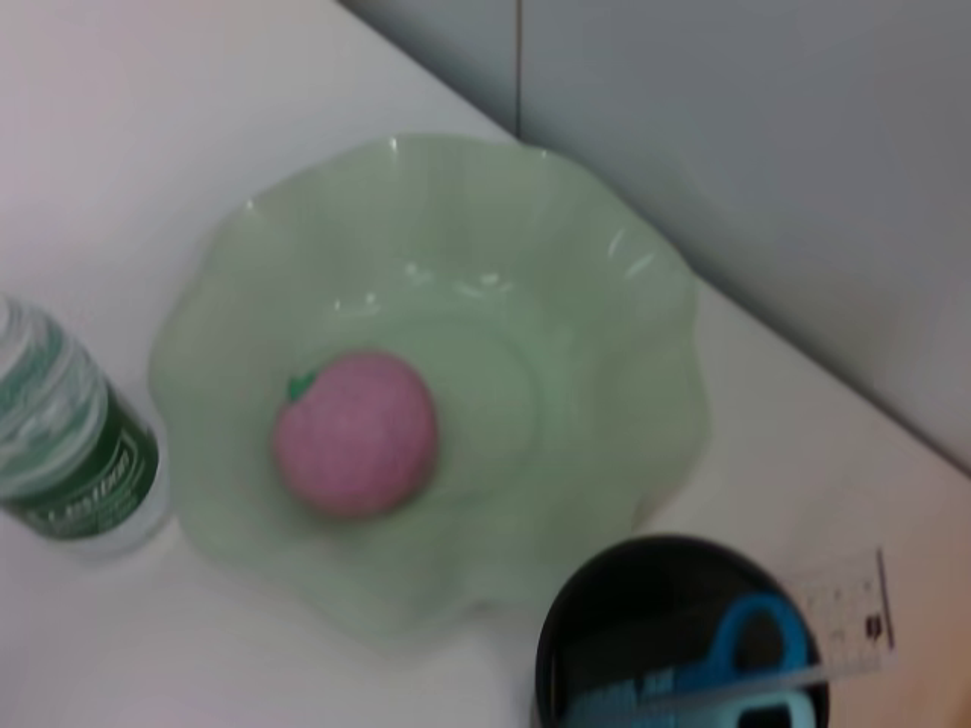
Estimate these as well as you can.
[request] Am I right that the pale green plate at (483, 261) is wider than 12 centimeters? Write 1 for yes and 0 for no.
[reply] 1
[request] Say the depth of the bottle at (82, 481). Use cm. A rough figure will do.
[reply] 32 centimeters
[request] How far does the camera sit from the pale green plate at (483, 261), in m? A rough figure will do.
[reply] 0.42 meters
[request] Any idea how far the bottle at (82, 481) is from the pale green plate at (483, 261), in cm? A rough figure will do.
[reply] 19 centimeters
